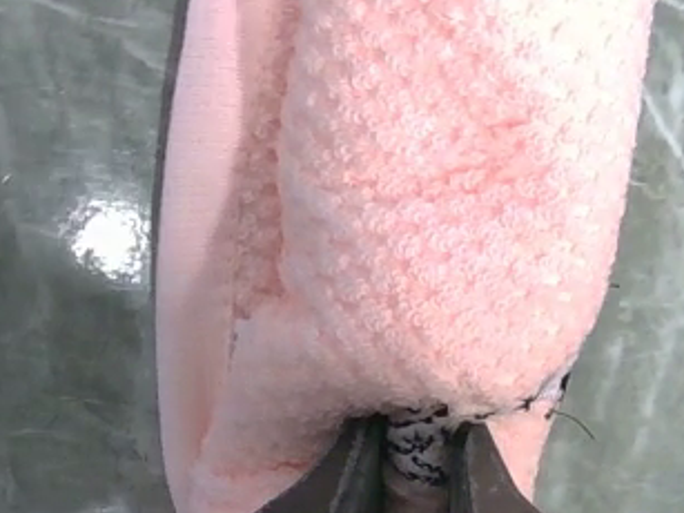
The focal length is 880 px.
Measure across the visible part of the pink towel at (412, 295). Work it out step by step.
Real span ≈ 7.1 cm
Opposite edges: (159, 253), (591, 325)
Span in the image = √((591 - 159)² + (325 - 253)²) = 438 px
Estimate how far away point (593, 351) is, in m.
0.209
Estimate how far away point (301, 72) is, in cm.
12.7
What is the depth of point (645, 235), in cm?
21.1
